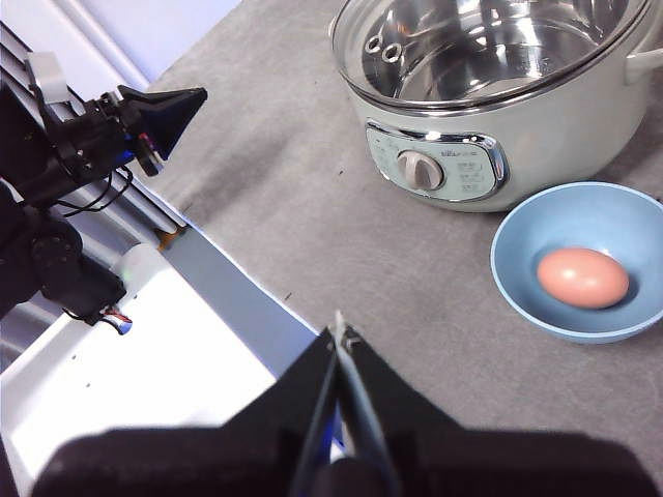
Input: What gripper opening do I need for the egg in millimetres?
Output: 41
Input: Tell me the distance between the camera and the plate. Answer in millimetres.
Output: 358
